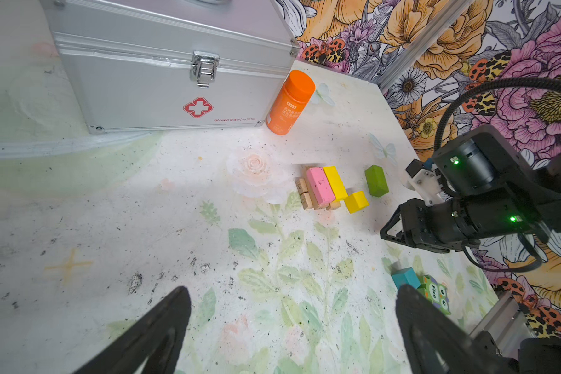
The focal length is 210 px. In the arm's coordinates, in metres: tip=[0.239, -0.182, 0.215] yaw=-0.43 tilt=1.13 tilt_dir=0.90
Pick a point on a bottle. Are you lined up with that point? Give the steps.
Bottle: pixel (297, 91)
Where the gripper would land if lowered vertically: (211, 322)
Gap right in the image ≈ 0.056 m
Gap up in the image ≈ 0.298 m
Image right, in the arm's axes = (cos(yaw), sin(yaw)) = (cos(-0.43), sin(-0.43)) = (0.909, -0.417)
Image up, in the arm's axes = (-sin(yaw), cos(yaw)) = (0.417, 0.909)
Move = gap right * image right + gap up * image up = 0.056 * (0.909, -0.417) + 0.298 * (0.417, 0.909) = (0.175, 0.248) m
New position = tip + move = (0.239, -0.182) + (0.175, 0.248) = (0.414, 0.066) m
Length of the move = sqrt(0.175^2 + 0.248^2) = 0.304 m
Lined up (within 0.02 m)? 0.304 >= 0.02, so no
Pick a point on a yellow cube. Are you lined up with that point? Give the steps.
Yellow cube: pixel (337, 185)
Where the gripper would land if lowered vertically: (211, 322)
Gap right in the image ≈ 0.166 m
Gap up in the image ≈ 0.192 m
Image right, in the arm's axes = (cos(yaw), sin(yaw)) = (cos(-0.43), sin(-0.43)) = (0.909, -0.417)
Image up, in the arm's axes = (-sin(yaw), cos(yaw)) = (0.417, 0.909)
Move = gap right * image right + gap up * image up = 0.166 * (0.909, -0.417) + 0.192 * (0.417, 0.909) = (0.231, 0.105) m
New position = tip + move = (0.239, -0.182) + (0.231, 0.105) = (0.470, -0.077) m
Length of the move = sqrt(0.231^2 + 0.105^2) = 0.254 m
Lined up (within 0.02 m)? 0.254 >= 0.02, so no
